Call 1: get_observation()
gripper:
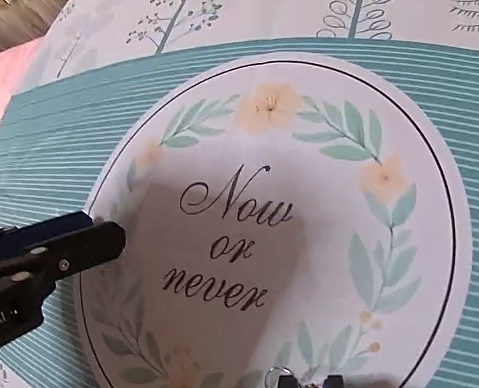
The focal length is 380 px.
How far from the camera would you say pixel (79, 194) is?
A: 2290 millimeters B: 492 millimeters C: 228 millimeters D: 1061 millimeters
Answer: C
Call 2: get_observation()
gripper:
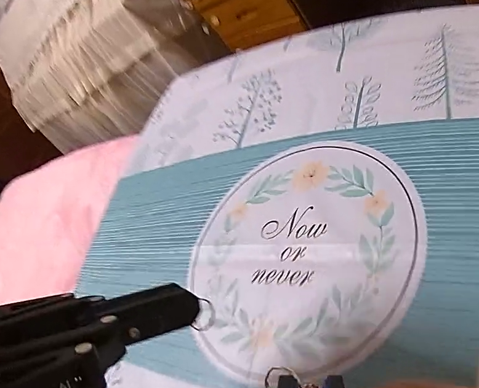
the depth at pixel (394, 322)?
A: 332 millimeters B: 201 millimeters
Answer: B
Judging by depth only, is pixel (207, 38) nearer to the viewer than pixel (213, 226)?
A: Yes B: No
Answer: B
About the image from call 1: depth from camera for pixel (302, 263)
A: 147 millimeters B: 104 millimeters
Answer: A
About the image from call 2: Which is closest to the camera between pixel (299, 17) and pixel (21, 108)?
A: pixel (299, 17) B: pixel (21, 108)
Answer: A
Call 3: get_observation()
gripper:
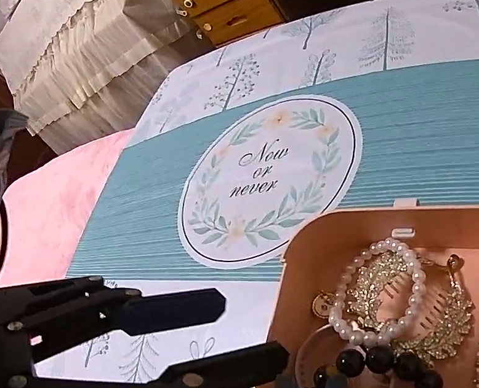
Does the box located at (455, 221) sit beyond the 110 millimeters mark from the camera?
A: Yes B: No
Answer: A
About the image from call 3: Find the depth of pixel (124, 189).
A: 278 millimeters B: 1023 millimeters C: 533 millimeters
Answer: C
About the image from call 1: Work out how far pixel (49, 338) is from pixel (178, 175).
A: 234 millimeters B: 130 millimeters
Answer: B
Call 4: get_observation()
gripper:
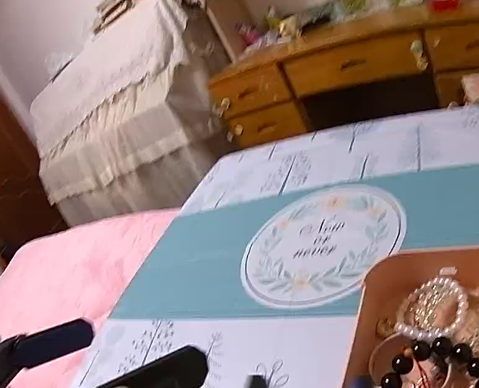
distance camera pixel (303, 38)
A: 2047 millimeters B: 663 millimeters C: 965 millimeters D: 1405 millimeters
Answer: D
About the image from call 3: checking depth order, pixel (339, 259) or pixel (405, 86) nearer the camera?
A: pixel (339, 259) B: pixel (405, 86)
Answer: A
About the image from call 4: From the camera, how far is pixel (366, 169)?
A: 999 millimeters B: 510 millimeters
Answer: B
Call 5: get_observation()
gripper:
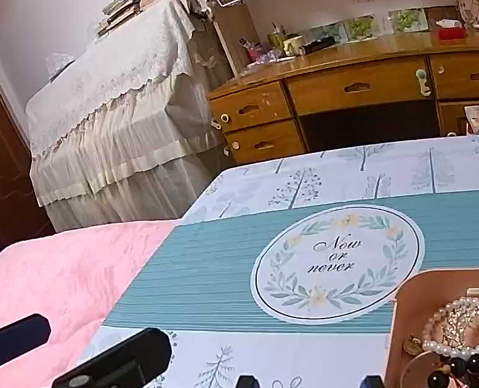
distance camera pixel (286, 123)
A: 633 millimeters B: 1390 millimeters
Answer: B
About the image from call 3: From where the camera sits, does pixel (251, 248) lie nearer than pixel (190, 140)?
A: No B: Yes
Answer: B
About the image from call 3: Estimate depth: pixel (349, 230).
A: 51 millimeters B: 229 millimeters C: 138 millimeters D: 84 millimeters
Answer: B
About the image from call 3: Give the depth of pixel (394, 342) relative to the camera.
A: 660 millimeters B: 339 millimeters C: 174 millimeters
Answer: C
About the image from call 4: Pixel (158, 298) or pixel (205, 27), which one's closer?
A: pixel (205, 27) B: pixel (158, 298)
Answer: B
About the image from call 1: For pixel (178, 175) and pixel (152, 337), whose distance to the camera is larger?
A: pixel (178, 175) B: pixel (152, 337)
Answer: A
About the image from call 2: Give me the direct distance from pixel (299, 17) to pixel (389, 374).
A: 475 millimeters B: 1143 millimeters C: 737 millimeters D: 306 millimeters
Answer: B
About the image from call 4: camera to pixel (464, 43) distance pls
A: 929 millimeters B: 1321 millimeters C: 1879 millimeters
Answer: A
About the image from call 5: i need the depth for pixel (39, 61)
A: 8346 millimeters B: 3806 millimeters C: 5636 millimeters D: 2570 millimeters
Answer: D
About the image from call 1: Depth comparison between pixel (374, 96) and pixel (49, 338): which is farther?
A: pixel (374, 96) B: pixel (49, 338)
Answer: B
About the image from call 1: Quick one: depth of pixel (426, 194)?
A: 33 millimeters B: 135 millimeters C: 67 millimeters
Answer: B
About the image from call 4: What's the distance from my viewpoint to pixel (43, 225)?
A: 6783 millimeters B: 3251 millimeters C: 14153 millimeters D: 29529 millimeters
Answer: B
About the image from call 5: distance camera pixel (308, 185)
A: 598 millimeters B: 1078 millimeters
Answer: A
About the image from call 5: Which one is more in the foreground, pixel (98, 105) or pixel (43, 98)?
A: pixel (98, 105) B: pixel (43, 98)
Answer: A
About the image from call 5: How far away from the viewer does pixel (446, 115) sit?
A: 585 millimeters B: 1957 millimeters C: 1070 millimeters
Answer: C
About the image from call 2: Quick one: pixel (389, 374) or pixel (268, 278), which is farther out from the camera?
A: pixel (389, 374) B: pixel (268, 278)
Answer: B
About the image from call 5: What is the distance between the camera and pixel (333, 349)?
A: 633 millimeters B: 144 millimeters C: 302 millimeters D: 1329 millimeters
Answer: C
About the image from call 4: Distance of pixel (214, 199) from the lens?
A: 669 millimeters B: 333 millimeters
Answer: A
